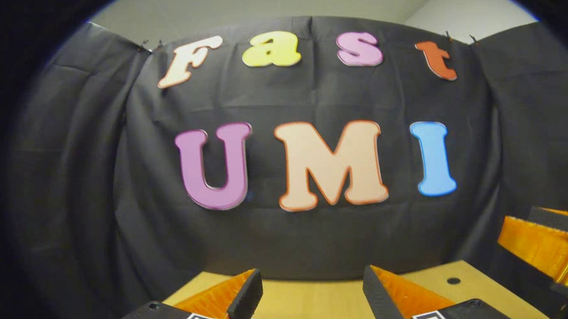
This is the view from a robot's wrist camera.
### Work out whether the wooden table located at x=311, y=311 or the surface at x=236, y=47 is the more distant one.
the surface at x=236, y=47

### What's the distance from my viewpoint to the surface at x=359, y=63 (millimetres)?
About 653 mm from the camera.

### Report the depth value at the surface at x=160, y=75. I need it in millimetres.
Somewhere near 749 mm.

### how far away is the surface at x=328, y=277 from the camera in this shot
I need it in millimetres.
Its depth is about 583 mm.

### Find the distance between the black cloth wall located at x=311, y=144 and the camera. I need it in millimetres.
Around 615 mm.

